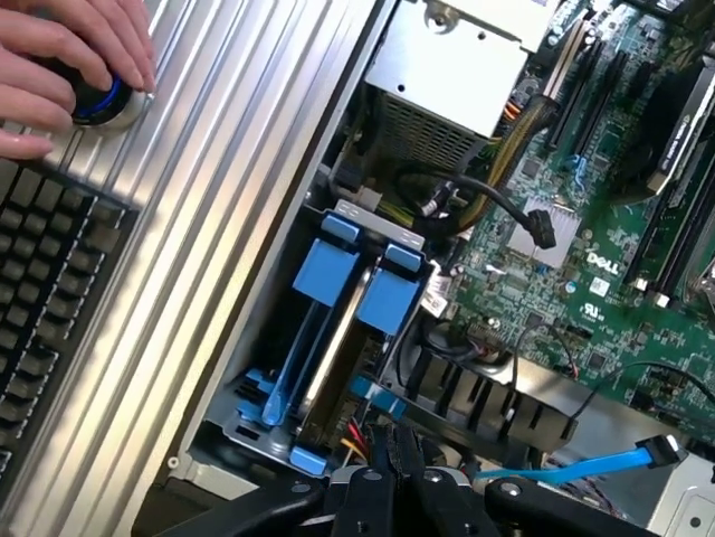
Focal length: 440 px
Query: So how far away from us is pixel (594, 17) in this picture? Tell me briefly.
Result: Close to 13.5 in.
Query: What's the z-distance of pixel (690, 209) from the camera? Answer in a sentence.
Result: Its depth is about 13.1 in.
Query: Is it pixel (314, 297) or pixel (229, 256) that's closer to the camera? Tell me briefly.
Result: Should be pixel (314, 297).
